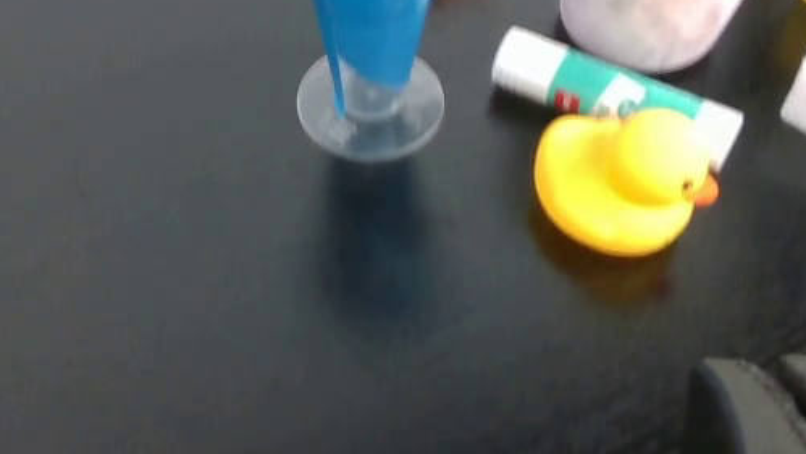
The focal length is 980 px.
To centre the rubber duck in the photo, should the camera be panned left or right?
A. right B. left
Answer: A.
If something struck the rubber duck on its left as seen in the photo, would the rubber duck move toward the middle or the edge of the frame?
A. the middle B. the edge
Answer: B.
